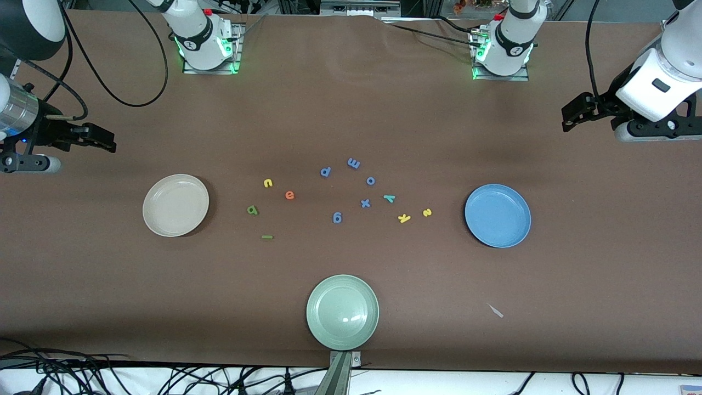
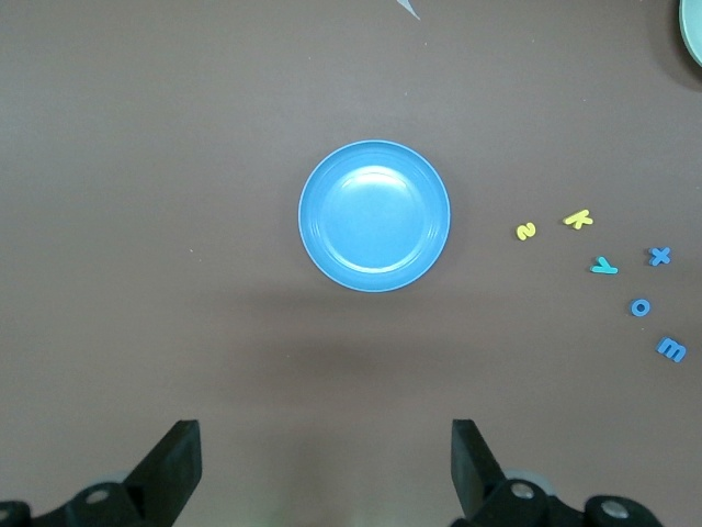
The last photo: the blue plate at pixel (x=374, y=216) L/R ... right
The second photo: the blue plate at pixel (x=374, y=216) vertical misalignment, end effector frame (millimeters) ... 97 up
